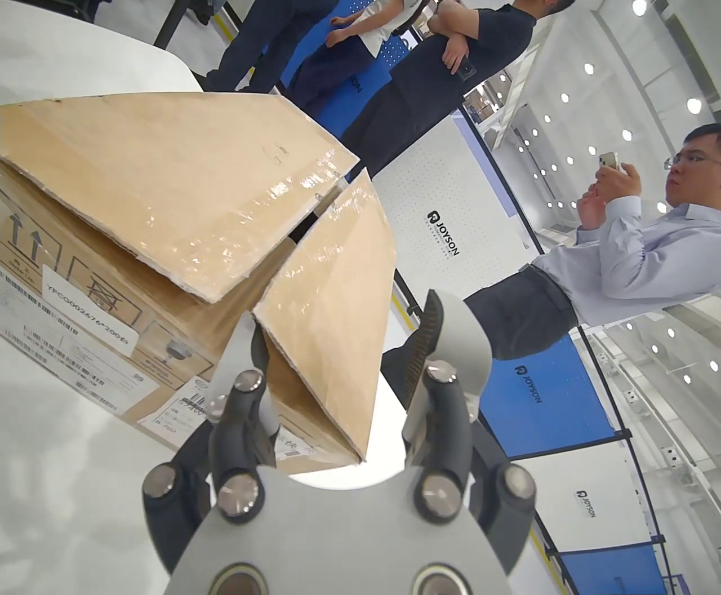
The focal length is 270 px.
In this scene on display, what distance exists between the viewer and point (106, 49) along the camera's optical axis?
1.135 ft

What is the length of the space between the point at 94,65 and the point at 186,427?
1.596 feet

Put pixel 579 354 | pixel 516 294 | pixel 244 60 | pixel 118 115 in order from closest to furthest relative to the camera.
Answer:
pixel 118 115
pixel 516 294
pixel 244 60
pixel 579 354

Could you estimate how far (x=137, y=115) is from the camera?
0.149 meters

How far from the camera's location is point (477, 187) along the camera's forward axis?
1.976 m

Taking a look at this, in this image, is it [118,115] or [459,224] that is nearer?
[118,115]

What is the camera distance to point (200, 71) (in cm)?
158.8

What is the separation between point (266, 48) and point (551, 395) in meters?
3.233

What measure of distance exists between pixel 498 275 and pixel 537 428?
1.476 m

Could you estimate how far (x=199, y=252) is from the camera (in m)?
0.129

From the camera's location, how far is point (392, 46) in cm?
183.1

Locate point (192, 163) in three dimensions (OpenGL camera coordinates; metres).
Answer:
(-0.094, 0.080, -0.158)

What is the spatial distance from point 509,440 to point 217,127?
10.521 ft

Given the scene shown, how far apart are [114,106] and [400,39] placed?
2.454 meters

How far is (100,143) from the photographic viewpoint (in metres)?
0.123

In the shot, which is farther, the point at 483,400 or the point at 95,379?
the point at 483,400

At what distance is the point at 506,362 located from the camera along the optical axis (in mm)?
2355

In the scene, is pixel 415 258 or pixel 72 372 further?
pixel 415 258

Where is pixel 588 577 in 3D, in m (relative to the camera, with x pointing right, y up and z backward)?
(2.428, -2.806, -2.410)

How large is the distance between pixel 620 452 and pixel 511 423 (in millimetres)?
883

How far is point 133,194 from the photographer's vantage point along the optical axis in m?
0.121

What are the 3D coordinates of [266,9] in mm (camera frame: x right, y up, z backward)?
(-396, 1366, -1169)

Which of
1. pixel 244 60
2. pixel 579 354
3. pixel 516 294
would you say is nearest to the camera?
pixel 516 294
